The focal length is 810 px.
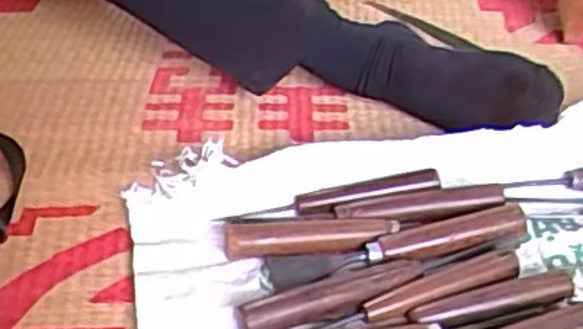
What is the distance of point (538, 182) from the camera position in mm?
586

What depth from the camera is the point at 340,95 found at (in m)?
0.701

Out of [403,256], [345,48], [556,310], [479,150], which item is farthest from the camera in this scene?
[345,48]

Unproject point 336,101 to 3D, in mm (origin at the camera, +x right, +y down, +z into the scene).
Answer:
(39, -54, 696)

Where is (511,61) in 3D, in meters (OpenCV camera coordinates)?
(0.165, -0.077, 0.601)

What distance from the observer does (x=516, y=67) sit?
594 millimetres

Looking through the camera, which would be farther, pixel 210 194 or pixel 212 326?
pixel 210 194

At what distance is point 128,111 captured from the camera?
2.217ft

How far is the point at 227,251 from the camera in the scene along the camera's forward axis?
53.9 cm

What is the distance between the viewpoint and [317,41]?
0.635 metres

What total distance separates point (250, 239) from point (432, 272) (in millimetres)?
120

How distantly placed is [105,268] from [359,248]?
167 mm

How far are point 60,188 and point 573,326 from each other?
364mm

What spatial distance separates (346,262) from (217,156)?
0.411 ft

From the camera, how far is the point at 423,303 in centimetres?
49.1

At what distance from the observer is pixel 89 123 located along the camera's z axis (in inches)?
26.00

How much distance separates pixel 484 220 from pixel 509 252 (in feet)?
0.105

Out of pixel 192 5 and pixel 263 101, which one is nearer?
pixel 192 5

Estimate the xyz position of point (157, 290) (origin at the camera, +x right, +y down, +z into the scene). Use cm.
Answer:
(-8.3, 7.8, 50.9)

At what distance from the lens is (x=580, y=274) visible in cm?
51.9

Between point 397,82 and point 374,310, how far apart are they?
231mm

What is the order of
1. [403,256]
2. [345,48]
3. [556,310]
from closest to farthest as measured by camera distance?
[556,310] → [403,256] → [345,48]
